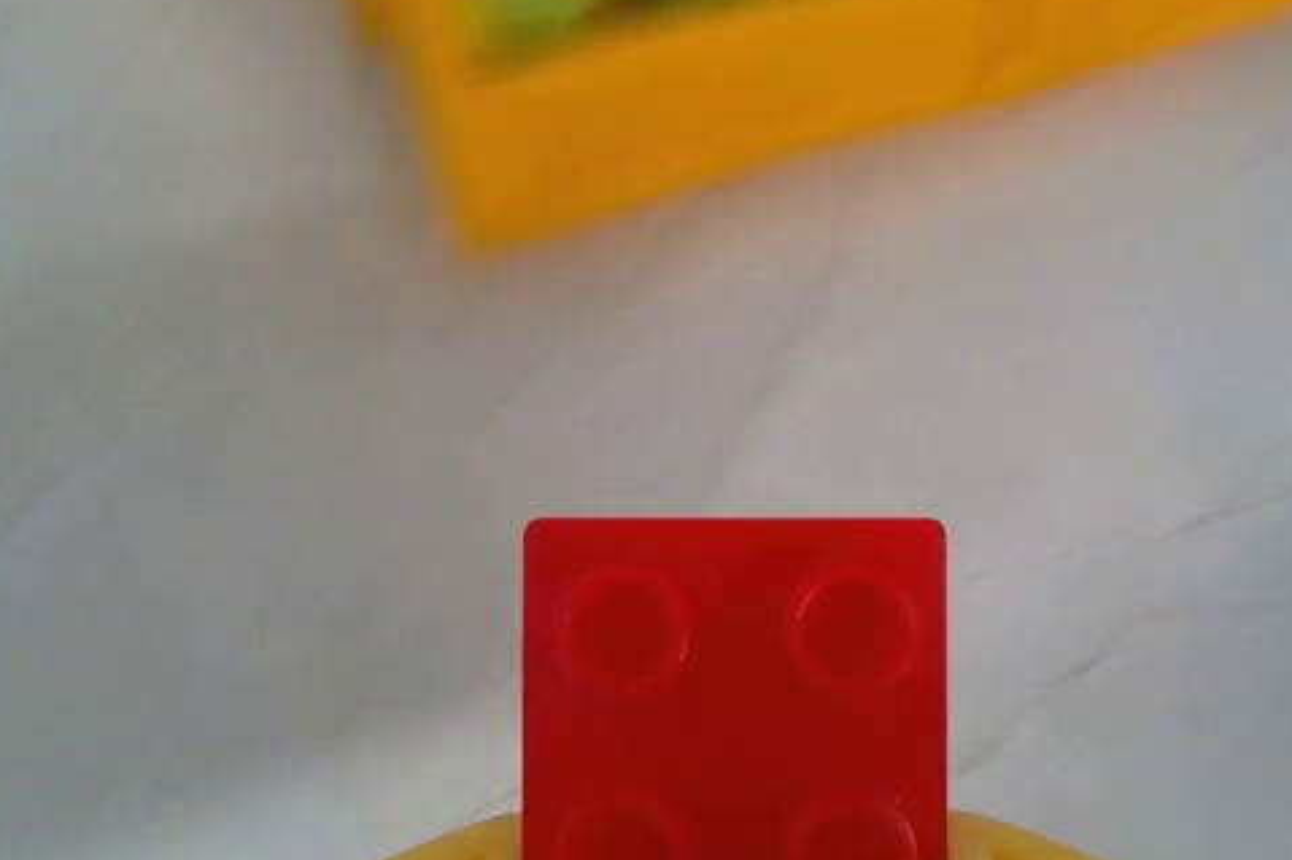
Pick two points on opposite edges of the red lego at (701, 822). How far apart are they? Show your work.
True span ≈ 3.1 cm
Endpoints: (524, 822), (945, 822)
Span in pixels = 945 - 524 = 421 px
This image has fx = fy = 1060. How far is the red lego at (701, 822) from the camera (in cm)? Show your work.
Distance = focal length * true span / span in pixels = 1060 * 3.1 / 421 = 7.8 cm
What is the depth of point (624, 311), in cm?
20.1
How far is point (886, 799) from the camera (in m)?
0.077
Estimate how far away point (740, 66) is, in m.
0.168
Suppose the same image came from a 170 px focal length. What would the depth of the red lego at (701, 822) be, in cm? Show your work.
Distance = focal length * true span / span in pixels = 170 * 3.1 / 421 = 1.3 cm
